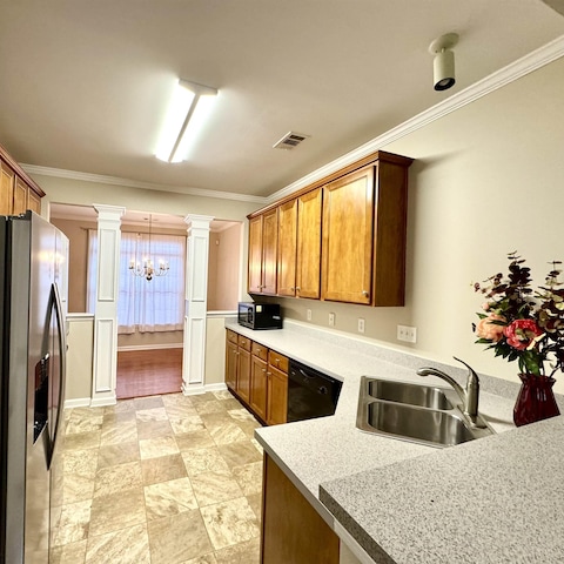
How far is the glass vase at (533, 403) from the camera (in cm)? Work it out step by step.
Edge pixels: (522, 373), (522, 426)
Actual size ~ 20.4 cm
Size in pixels = 426 - 373 = 53 px
Focal length ~ 320 px
Distance = focal length * actual size / size in pixels = 320 * 20.4 / 53 = 123.2 cm
